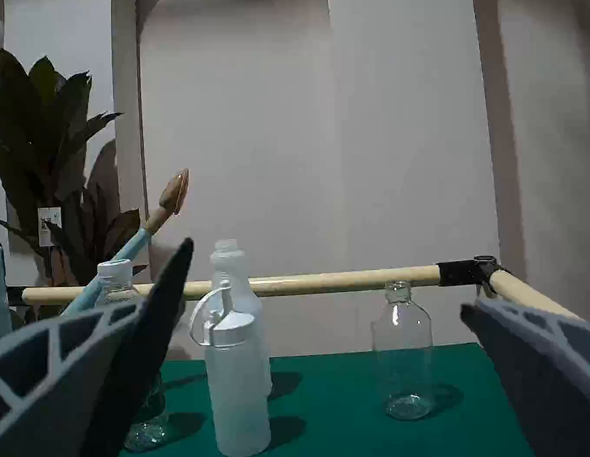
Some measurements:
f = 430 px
pixel of the back rail: x=319, y=283
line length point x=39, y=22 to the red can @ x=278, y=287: no red can in view
point x=165, y=448 distance from lens: 0.4 m
closer to camera (point x=384, y=59 vs point x=264, y=175): point x=384, y=59
